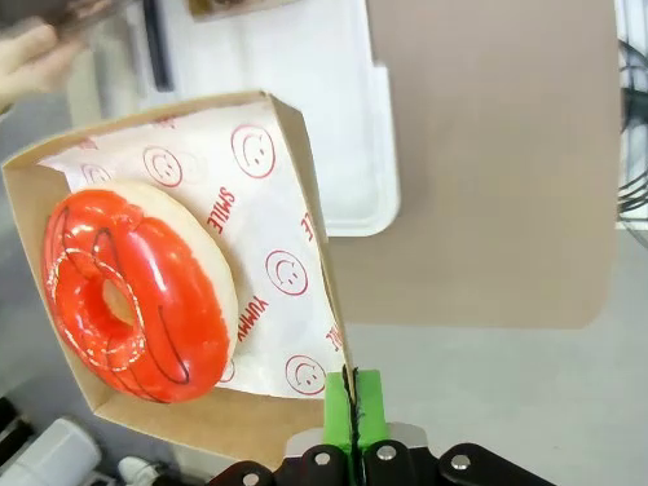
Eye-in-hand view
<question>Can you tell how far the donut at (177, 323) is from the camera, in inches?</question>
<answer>around 5.5 inches</answer>
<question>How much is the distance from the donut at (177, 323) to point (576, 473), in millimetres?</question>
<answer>around 1896 millimetres</answer>
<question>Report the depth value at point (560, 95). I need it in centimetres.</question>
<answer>around 42.3 centimetres</answer>
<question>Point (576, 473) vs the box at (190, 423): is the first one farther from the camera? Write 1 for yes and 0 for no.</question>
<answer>1</answer>
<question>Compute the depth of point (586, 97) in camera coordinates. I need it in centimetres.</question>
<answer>around 41.5 centimetres</answer>
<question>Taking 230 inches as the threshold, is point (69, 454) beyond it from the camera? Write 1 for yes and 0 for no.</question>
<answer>0</answer>
